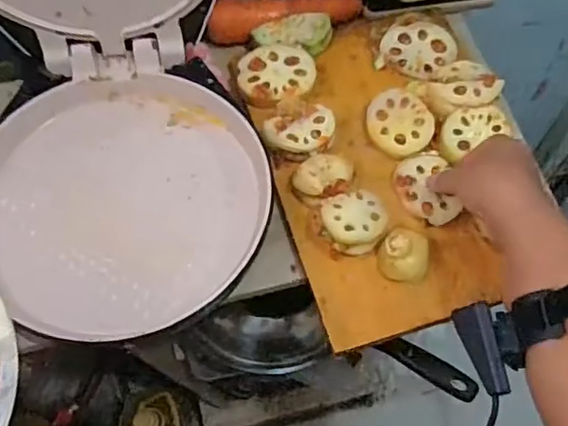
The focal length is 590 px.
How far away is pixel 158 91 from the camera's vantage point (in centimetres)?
60.5

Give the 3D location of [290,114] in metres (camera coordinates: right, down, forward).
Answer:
(0.009, -0.095, 0.581)

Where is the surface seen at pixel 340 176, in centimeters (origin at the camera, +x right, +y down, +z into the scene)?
(5.5, -3.3, 55.6)

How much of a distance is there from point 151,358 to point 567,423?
692 mm

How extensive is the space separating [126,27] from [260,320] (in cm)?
45.3

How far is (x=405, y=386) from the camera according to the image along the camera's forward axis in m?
1.349

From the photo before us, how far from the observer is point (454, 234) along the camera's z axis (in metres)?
0.556

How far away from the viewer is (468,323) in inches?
17.44

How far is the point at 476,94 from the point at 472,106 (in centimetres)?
2.3

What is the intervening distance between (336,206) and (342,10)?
271mm

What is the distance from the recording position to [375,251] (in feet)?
1.807

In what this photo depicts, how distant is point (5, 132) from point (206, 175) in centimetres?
19.2

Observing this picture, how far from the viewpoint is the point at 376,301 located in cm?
53.8

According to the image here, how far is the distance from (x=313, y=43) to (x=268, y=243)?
0.768 feet

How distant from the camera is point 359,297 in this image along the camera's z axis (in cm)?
53.9

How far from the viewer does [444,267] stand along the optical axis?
0.547m

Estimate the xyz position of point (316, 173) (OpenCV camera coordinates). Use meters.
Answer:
(0.032, -0.035, 0.553)

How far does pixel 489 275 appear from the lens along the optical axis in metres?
0.533
